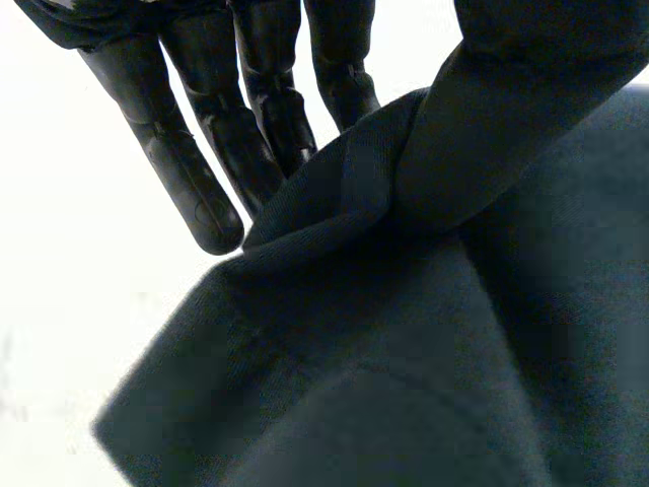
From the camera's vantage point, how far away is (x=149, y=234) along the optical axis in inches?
24.69

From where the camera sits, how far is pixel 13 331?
1.856ft

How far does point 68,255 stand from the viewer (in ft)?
1.951

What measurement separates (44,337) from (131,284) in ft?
0.451

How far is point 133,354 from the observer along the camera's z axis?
598 mm

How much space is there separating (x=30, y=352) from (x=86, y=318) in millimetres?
84

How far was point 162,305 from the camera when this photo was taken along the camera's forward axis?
0.618 metres

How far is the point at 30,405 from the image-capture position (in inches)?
22.01

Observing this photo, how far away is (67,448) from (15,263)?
0.278 m

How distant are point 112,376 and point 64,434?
0.318 ft

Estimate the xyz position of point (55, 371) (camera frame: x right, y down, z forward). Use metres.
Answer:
(-0.392, 0.181, 0.571)

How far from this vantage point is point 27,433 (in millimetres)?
554

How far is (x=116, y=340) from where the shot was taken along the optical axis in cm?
59.6

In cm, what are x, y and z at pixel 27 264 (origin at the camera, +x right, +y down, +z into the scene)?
(-43.8, 2.6, 58.1)
